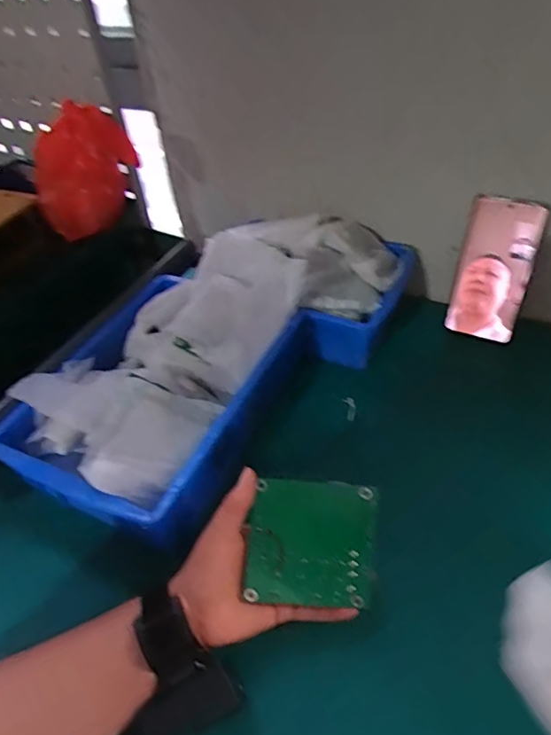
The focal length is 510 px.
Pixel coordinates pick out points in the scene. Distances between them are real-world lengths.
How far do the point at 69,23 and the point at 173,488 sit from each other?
51.1 cm

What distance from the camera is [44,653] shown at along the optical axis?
358 mm

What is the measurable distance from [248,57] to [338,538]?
0.528 m

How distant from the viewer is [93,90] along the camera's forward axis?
25.66 inches

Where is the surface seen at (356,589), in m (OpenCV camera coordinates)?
(0.060, 0.165, 0.380)

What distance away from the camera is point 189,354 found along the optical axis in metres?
0.509

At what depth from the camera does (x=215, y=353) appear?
1.685 feet

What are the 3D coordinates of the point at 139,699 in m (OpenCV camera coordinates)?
(-0.094, 0.230, 0.352)

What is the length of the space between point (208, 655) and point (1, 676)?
5.59 inches

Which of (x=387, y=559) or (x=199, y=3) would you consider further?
(x=199, y=3)

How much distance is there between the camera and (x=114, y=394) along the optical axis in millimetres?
447

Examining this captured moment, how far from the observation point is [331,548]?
38.0 centimetres

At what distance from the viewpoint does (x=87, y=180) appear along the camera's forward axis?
65.2 centimetres

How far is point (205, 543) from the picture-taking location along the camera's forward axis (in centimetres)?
36.7

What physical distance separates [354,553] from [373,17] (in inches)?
23.42

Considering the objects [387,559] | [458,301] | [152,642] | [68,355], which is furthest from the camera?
[458,301]

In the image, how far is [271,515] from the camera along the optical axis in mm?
375

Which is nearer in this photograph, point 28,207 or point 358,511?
point 358,511

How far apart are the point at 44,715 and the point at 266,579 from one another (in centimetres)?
17.0

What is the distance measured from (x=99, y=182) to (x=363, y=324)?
0.393 meters

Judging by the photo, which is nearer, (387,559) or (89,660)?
(89,660)

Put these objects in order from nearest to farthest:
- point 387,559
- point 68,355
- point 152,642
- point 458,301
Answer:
point 152,642
point 387,559
point 68,355
point 458,301

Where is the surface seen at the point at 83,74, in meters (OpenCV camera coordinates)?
(-0.229, -0.350, 0.608)
